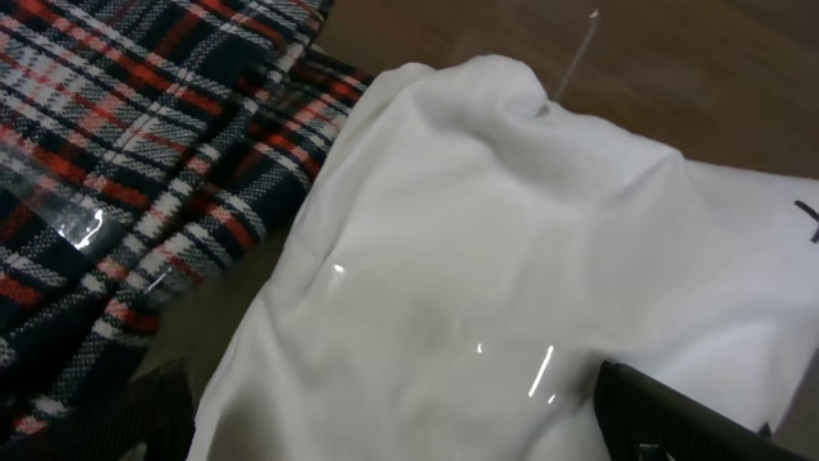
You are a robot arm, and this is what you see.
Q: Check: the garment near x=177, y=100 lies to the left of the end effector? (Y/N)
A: Y
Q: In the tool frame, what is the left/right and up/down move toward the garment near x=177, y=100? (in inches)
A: 3.0 inches left, then 2.1 inches up
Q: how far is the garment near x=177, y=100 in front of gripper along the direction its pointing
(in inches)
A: 2.7 inches
